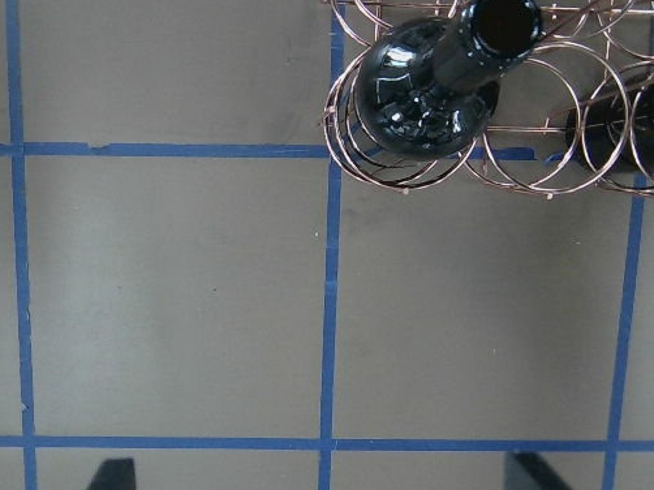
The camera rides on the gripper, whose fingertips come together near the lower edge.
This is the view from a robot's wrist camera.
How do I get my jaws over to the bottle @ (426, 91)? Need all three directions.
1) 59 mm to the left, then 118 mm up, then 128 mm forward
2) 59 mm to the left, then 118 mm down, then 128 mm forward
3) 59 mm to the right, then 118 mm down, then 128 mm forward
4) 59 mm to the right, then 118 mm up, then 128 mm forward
4

